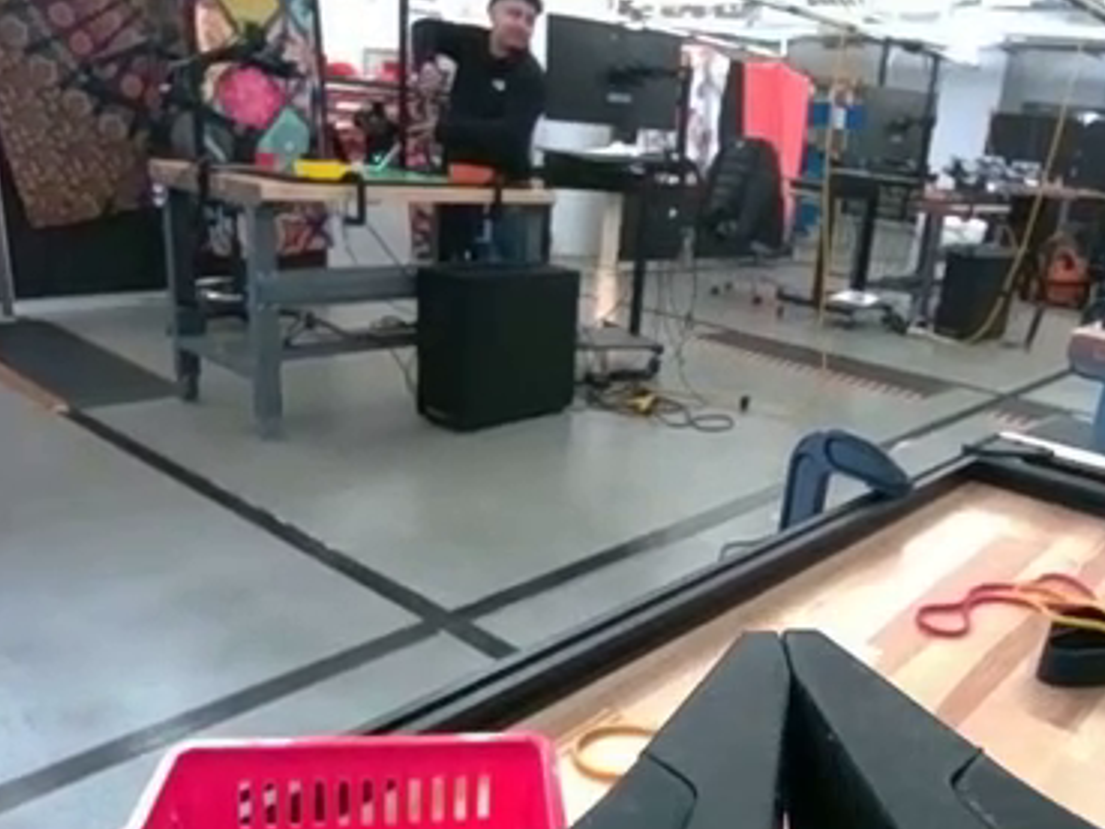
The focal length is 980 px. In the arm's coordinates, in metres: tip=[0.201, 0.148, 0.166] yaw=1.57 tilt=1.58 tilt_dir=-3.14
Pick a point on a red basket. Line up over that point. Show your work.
Red basket: pixel (334, 803)
Going straight down, the gripper lands: below the picture
Offset right in the picture ≈ -0.111 m
Offset up in the picture ≈ 0.147 m
Picture right, in the arm's axes = (cos(yaw), sin(yaw)) = (cos(1.57), sin(1.57)) = (0.001, 1.000)
Picture up, in the arm's axes = (-sin(yaw), cos(yaw)) = (-1.000, 0.001)
Move = offset right × picture right + offset up × picture up = -0.111 × (0.001, 1.000) + 0.147 × (-1.000, 0.001) = (-0.147, -0.111) m
Goal = tip + move = (0.201, 0.148) + (-0.147, -0.111) = (0.054, 0.037) m
Length of the move = √((-0.147)² + (-0.111)²) = 0.184 m
Already lined up (within 0.02 m)? 0.184 ≥ 0.02, so no
